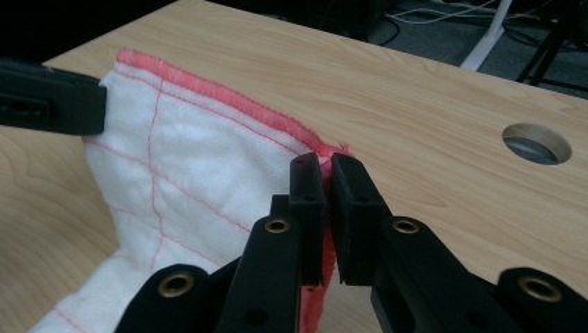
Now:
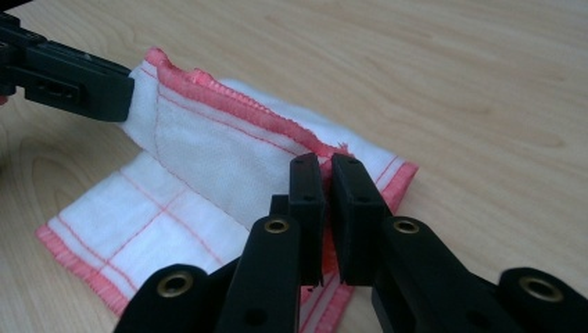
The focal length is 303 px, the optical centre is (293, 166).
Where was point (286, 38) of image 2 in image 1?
hidden
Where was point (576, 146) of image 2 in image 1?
hidden
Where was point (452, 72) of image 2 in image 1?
hidden
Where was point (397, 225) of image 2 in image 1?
on the gripper
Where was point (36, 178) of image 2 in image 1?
out of view
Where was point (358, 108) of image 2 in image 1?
hidden
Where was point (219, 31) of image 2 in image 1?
hidden
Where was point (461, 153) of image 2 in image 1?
[344, 315]
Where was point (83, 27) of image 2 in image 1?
out of view
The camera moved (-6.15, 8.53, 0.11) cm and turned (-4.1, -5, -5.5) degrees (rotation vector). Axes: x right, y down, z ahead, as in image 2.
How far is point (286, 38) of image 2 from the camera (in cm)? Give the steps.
Same point in image 1: hidden, so can't triangulate
Depth ≈ 26.9 cm
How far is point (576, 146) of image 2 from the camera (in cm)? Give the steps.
Same point in image 1: hidden, so can't triangulate
Depth ≈ 17.4 cm
